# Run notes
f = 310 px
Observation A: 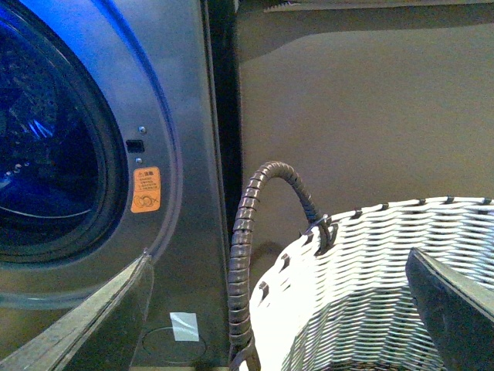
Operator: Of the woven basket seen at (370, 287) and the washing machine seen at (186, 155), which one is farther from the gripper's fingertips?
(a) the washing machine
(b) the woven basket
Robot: b
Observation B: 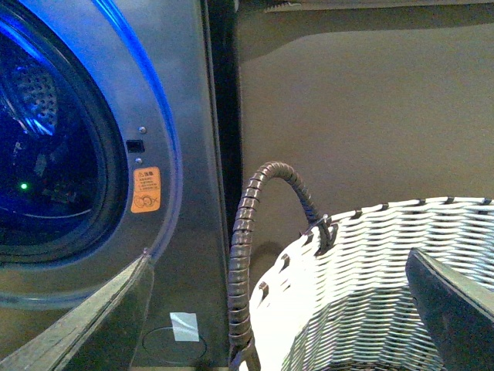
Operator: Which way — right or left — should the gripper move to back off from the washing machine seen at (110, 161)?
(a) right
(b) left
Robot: a
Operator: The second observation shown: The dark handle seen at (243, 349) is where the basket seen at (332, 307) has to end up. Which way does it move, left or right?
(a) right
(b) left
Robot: b
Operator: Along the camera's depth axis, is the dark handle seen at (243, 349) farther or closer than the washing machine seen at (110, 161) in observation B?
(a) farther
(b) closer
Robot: b
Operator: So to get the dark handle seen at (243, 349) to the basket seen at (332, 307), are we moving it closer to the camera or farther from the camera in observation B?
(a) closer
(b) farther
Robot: b
